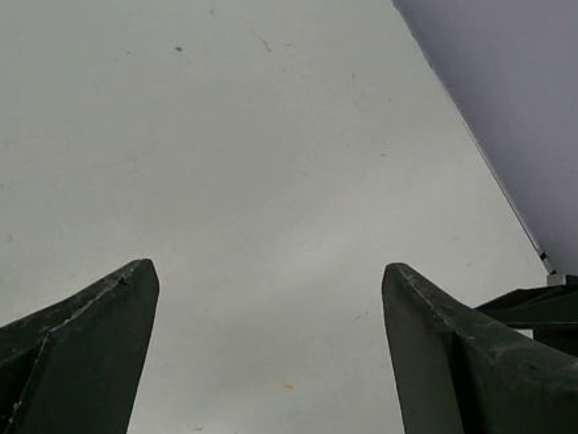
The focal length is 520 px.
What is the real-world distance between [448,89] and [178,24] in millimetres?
455

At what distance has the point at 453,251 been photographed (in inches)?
25.14

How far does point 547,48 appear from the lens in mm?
691

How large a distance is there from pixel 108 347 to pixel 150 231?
1.105 feet

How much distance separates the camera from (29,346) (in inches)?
3.31

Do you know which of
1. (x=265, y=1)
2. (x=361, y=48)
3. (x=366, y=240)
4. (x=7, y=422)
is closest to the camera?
(x=7, y=422)

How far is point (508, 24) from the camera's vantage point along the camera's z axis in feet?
2.341

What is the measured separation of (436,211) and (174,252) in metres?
0.350

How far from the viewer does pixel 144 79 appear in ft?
1.599

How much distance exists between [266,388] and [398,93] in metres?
0.430

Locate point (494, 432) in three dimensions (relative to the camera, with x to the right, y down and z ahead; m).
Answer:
(0.028, 0.029, 0.070)

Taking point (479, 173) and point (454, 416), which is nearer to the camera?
point (454, 416)

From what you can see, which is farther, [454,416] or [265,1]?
[265,1]

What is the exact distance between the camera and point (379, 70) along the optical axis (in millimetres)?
687

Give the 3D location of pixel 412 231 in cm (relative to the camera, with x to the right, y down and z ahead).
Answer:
(14.6, 1.7, 61.3)

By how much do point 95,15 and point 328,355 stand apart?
0.389m

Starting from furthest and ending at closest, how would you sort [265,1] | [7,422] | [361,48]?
[361,48], [265,1], [7,422]

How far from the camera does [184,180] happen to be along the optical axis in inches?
18.66

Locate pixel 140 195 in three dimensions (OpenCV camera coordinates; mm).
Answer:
(-128, -18, 446)

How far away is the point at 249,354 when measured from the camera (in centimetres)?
44.9

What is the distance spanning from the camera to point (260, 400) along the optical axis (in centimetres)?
44.0

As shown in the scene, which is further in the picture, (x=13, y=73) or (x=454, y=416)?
(x=13, y=73)

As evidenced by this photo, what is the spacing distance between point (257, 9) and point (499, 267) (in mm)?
445
